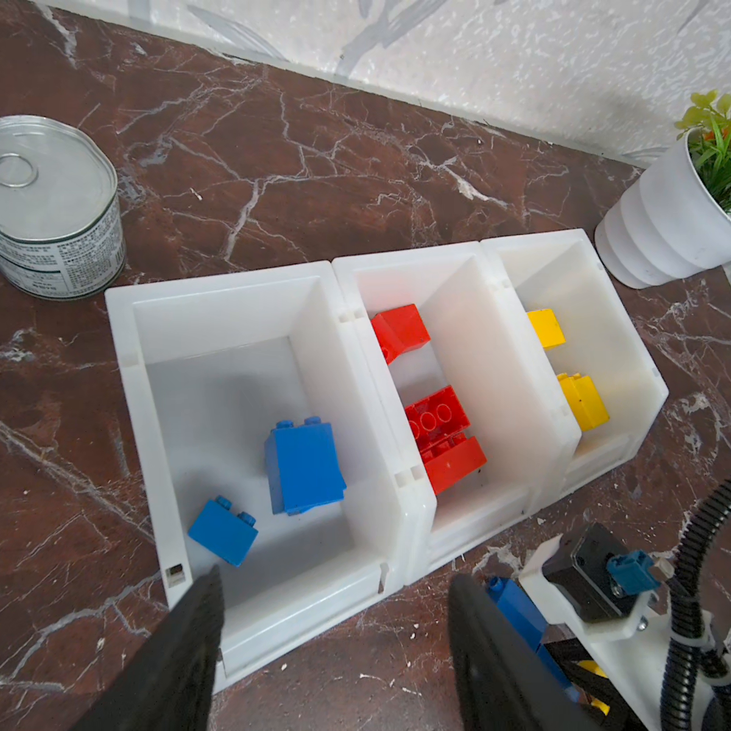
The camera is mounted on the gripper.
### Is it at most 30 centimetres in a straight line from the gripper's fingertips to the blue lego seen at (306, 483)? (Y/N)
Y

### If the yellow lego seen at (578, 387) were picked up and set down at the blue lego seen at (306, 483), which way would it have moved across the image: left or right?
left

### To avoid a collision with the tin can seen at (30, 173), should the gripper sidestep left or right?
right

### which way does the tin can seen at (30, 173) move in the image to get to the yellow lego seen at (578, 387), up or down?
down

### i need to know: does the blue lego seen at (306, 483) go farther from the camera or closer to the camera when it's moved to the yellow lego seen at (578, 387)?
farther

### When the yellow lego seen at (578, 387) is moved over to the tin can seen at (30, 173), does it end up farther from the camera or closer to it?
closer

